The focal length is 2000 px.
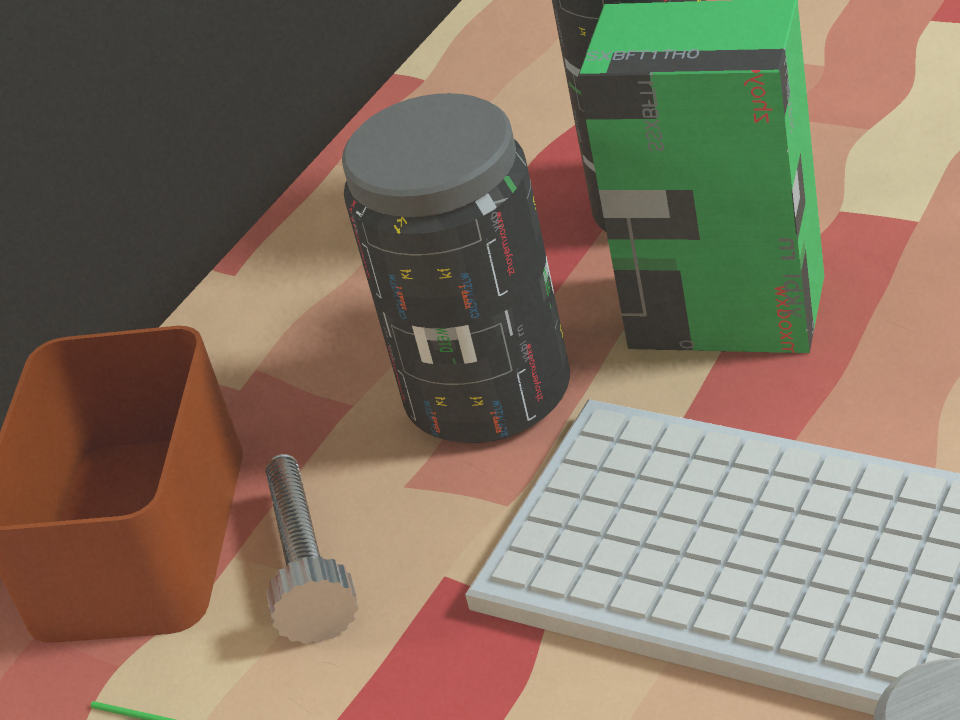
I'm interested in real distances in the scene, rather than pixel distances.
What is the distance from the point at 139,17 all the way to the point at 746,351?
0.707 metres

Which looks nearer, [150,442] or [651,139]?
[651,139]

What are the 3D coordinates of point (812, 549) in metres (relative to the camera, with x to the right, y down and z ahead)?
(0.141, 0.081, 0.850)

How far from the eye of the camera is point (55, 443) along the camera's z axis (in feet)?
3.194

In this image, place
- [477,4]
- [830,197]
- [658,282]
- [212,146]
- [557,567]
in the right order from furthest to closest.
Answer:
[212,146] → [477,4] → [830,197] → [658,282] → [557,567]

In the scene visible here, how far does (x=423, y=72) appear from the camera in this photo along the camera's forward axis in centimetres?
122.3

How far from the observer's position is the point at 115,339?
95.8cm

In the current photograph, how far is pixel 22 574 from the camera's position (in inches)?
34.79

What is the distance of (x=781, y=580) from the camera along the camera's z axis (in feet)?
2.745

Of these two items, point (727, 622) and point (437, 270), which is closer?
point (727, 622)

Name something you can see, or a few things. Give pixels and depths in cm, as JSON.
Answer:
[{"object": "bin", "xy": [111, 464], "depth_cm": 99.5}, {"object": "jar", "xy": [456, 266], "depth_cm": 88.4}]

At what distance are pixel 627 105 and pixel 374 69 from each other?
36.67 inches

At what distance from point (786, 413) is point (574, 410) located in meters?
0.102

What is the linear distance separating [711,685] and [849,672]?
59 mm

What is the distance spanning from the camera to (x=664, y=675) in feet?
2.730

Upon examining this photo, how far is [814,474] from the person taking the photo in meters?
0.884

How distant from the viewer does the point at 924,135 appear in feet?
3.542

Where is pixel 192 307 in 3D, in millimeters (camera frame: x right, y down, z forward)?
(-156, -29, 1086)
